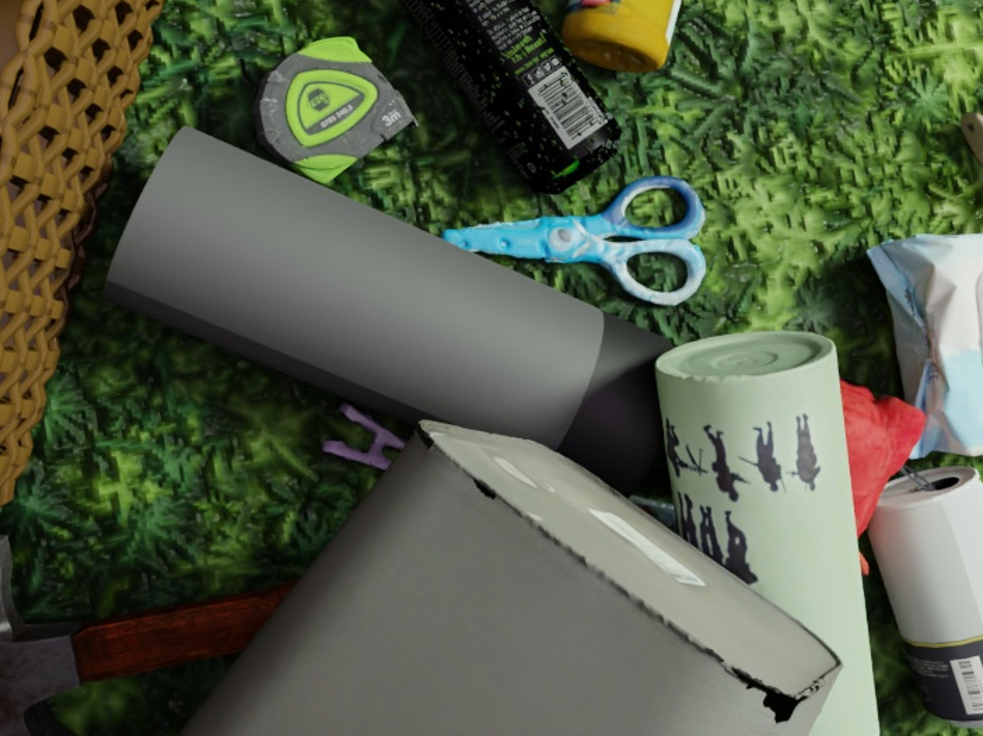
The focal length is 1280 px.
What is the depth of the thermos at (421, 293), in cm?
57.4
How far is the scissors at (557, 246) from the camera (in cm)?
63.4
